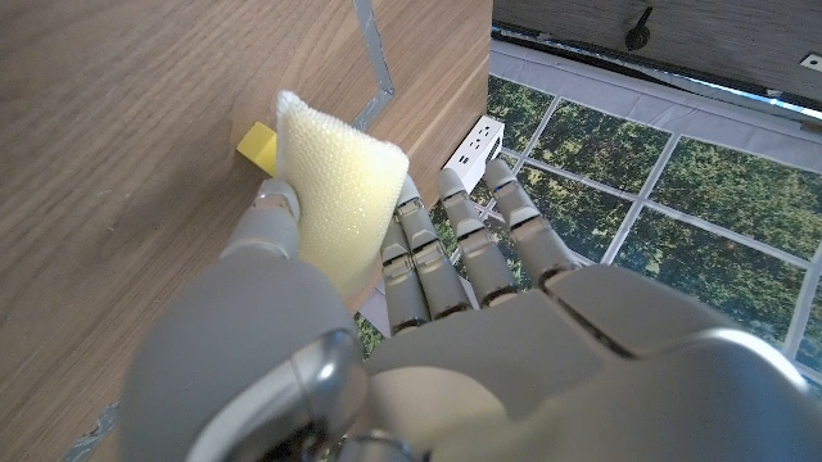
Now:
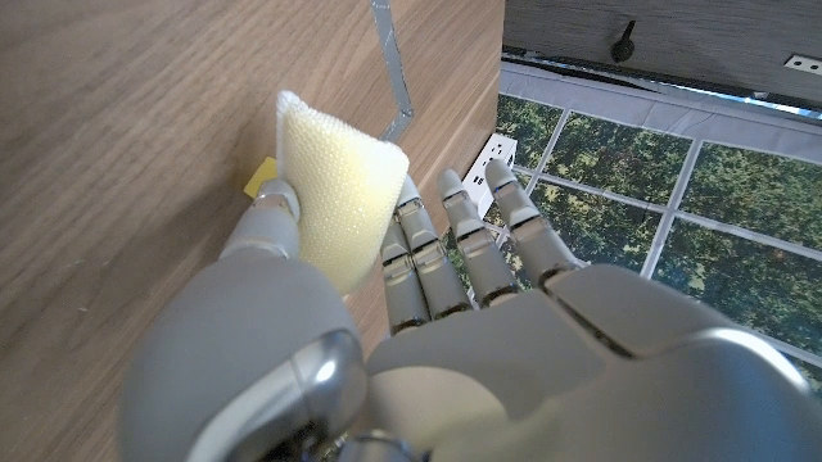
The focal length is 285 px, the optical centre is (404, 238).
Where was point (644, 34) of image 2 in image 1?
[660, 21]
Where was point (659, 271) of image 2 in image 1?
[621, 254]
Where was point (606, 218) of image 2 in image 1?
[581, 203]
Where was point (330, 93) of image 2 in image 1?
[313, 70]
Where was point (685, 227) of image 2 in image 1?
[651, 216]
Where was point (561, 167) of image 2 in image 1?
[546, 152]
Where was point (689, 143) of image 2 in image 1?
[667, 136]
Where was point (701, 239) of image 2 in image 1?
[664, 227]
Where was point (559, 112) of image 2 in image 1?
[550, 98]
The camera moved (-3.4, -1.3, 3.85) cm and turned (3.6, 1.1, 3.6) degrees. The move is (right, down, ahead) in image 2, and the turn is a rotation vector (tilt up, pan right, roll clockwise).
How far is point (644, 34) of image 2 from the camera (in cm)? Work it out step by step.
Same point in image 1: (660, 21)
Lens distortion: small, but non-square pixels can throw off triangulation
Depth by eye ≈ 121.3 cm
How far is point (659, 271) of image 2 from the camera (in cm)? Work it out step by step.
Same point in image 1: (621, 254)
Lens distortion: small
Corrected for the turn = (621, 254) rotated by (-3.6, -1.1, -3.6) degrees = (614, 258)
Shift in x = 614 − 659 = -45 px
Pixels from centre = 614 − 404 = 210 px
Depth = (focal length × move right − pixels from centre × move ahead) / shift = (285 × (-3.4) − 210 × 3.85) / (-45) = (-969 − 808.5) / (-45) = -1777.5 / (-45) = 39.5 cm
